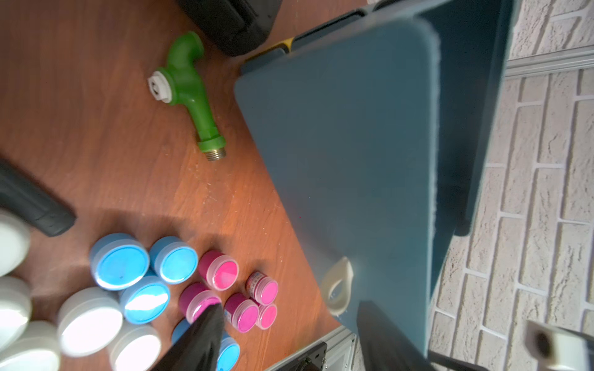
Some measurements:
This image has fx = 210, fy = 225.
### For this image, determine the depth of the green plastic fitting seen at 190,92. I need it in meters. Number only.
0.186

### Of the spot at pixel 147,56 and the spot at pixel 228,148, which lies nearer to the camera?
spot at pixel 147,56

### Let me check the distance from the spot at pixel 228,148 to the green plastic fitting seen at 190,92. I need it in meters. Number only.
0.072

### Which of the spot at pixel 226,307 and the spot at pixel 95,145 is the camera farther from?
spot at pixel 226,307

### What's the distance between the spot at pixel 77,196 and the spot at pixel 95,145? I need it in meters. Number only.
0.039

### From the camera, how far is the spot at pixel 77,196? I need it in meters. Number only.
0.158

